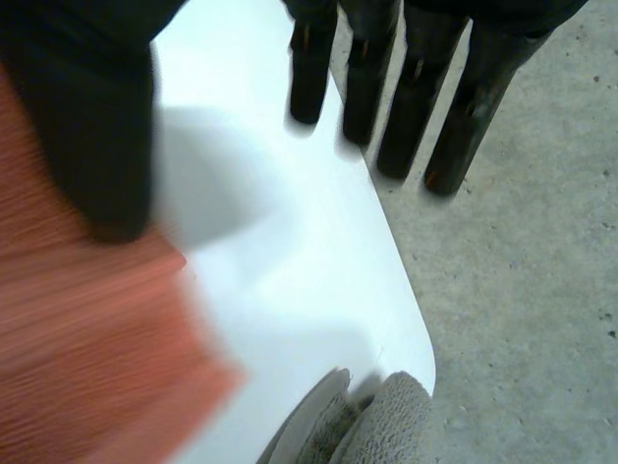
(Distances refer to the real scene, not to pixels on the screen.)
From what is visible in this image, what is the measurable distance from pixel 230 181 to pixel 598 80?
40.4cm

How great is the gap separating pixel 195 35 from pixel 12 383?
0.737 ft

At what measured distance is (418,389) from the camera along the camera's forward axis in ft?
0.95

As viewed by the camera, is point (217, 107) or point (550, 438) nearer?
point (217, 107)

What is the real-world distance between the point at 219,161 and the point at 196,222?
0.05 meters

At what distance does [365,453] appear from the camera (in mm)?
208

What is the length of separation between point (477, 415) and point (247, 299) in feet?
1.58

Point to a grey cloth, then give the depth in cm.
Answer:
(386, 430), 23.0 cm

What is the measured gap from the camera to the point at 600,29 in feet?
1.28

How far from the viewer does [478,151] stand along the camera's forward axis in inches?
18.27

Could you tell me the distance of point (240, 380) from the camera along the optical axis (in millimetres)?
200

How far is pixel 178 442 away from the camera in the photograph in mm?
160

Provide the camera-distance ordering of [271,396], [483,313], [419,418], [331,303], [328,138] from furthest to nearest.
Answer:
[483,313] → [328,138] → [331,303] → [419,418] → [271,396]

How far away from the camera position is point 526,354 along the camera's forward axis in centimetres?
50.3

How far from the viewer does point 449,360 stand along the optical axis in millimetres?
548

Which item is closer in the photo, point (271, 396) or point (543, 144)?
point (271, 396)

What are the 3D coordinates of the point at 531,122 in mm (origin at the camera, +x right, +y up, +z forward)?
(249, 123, 434)

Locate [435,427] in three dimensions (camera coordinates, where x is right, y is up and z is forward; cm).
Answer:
(8.8, -13.5, 26.7)
